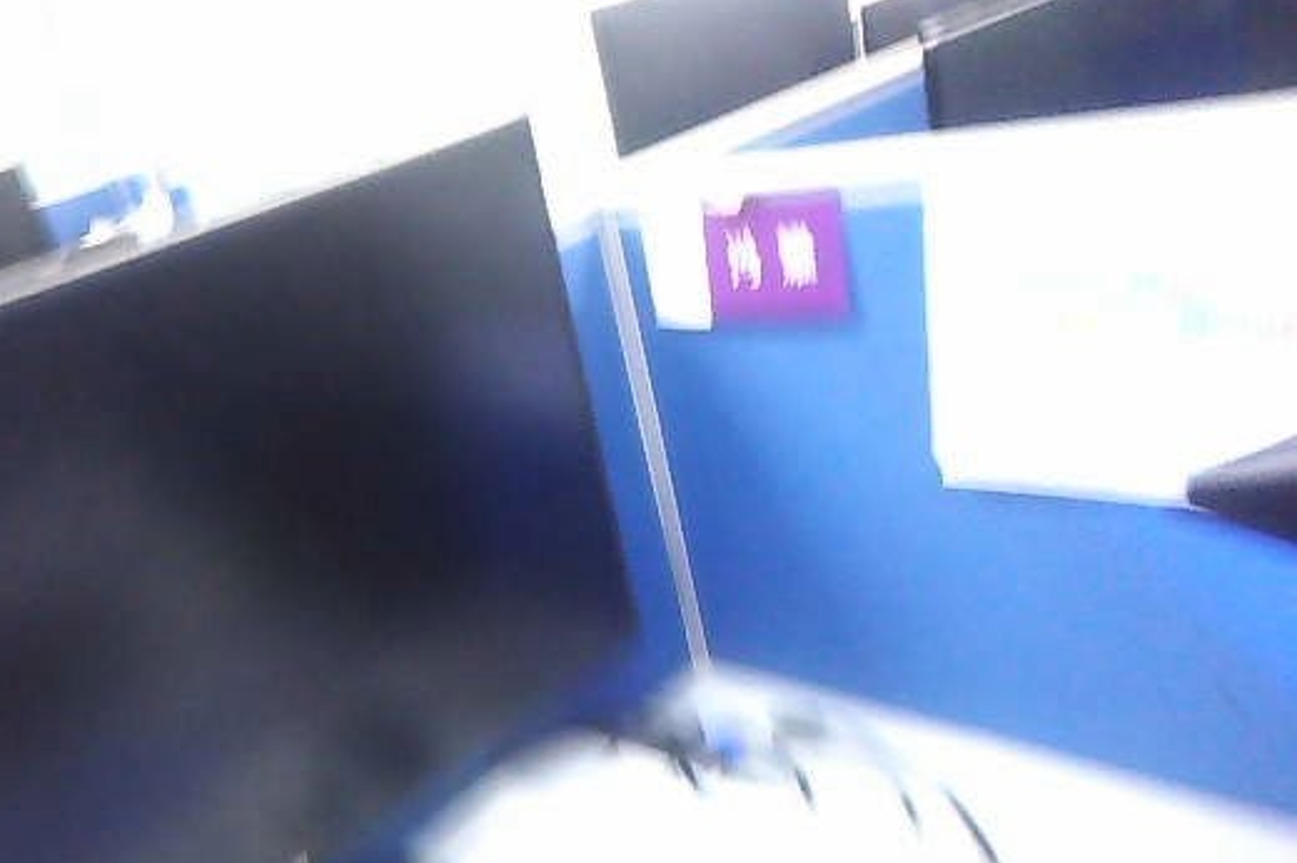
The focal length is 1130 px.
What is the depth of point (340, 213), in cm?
56.5
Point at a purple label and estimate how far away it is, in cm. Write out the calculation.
Pixel: (779, 253)
Opposite edges: (772, 195), (781, 317)
Apparent span = sqrt((781 - 772)**2 + (317 - 195)**2) = 122 px
True span ~ 8.6 cm
Distance from the camera = focal length * true span / apparent span = 1130 * 8.6 / 122 = 79.7 cm
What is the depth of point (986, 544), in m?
0.817
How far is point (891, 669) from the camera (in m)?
0.946
